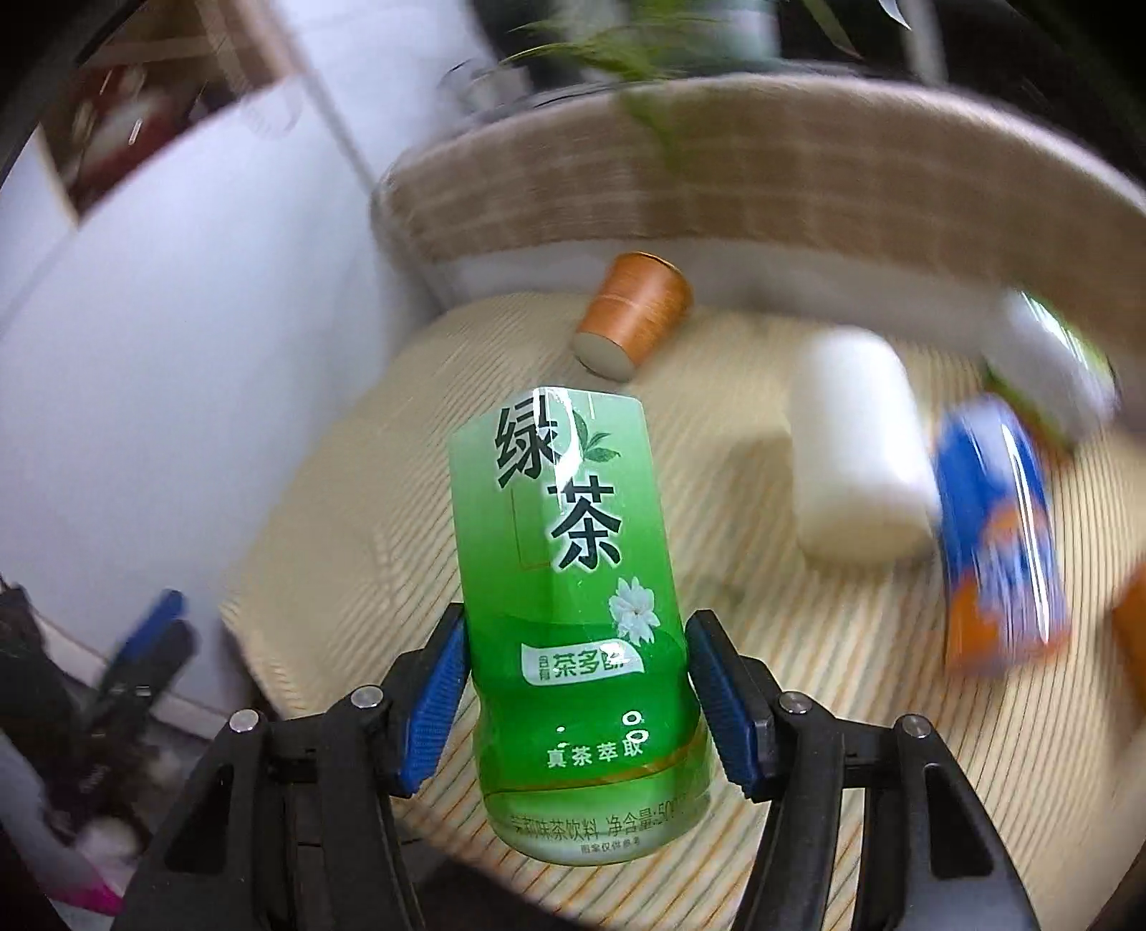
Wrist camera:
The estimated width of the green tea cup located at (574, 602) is 5.3 cm.
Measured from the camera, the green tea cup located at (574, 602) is 9.6 cm away.
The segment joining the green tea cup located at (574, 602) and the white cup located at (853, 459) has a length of 13.0 cm.
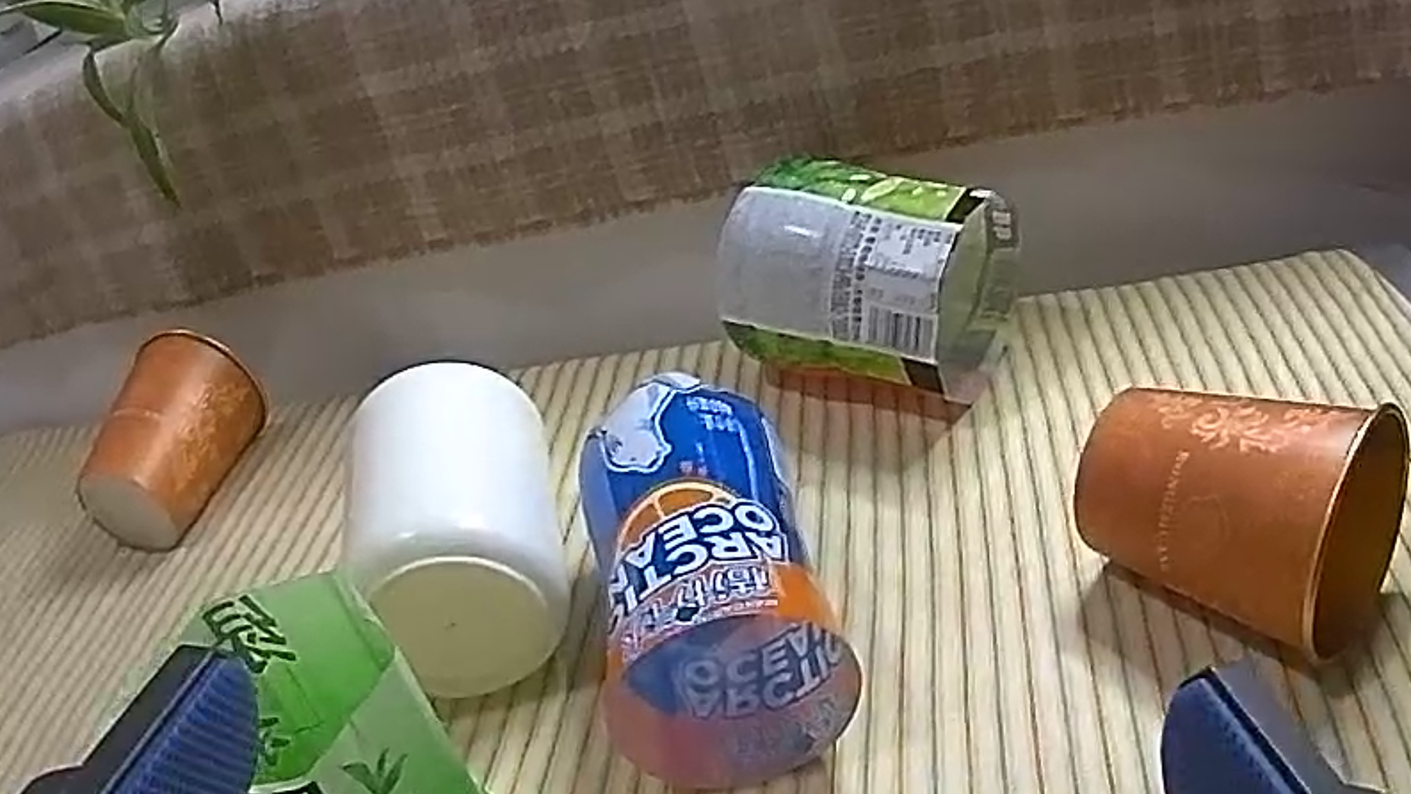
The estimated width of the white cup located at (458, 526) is 6.9 cm.
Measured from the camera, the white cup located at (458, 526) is 30.5 cm away.
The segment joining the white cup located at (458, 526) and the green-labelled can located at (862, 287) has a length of 16.7 cm.
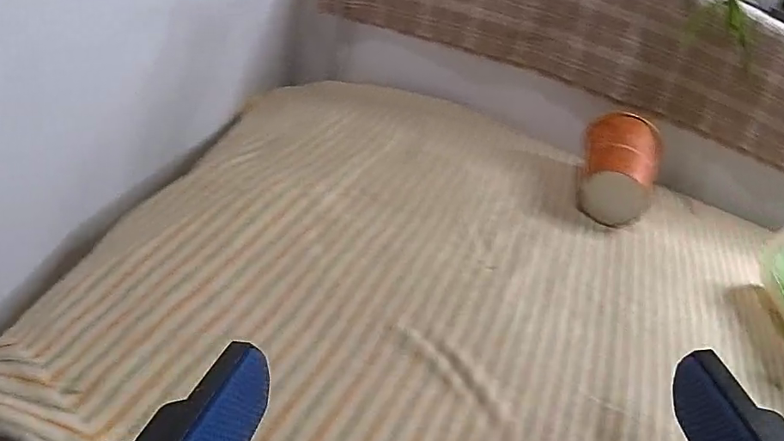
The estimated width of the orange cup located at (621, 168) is 6.2 cm.
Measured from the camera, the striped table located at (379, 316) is 26.9 cm away.
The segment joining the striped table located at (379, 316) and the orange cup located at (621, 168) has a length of 22.3 cm.
